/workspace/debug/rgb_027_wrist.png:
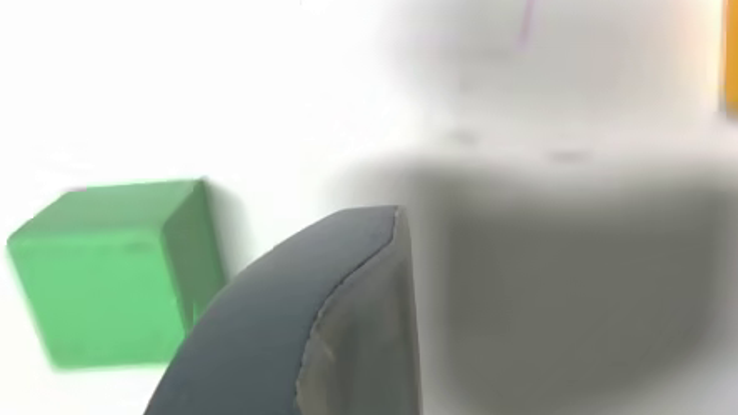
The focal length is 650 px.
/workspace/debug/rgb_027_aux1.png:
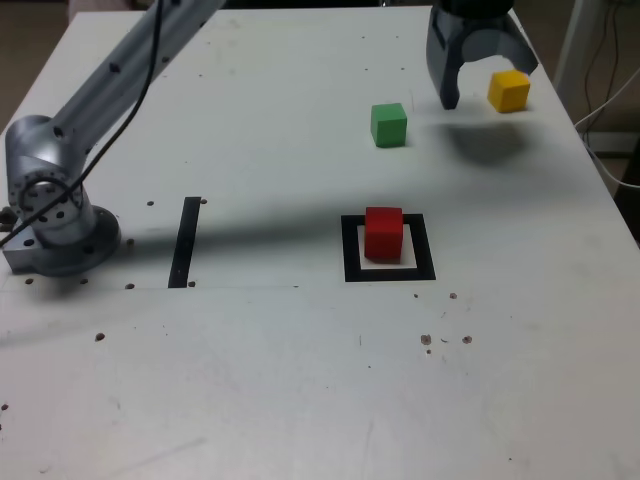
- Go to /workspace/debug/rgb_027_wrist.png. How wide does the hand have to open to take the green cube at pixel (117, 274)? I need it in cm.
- 5 centimeters
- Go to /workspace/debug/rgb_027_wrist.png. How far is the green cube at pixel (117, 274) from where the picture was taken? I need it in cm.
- 16 centimeters
